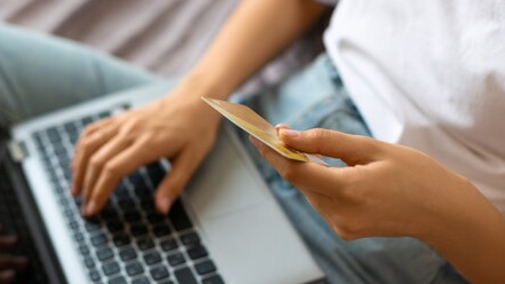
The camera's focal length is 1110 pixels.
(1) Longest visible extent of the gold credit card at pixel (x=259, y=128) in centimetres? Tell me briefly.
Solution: 8.6 cm end to end.
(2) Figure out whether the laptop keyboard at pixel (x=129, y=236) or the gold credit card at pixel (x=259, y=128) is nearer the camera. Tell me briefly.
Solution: That would be the gold credit card.
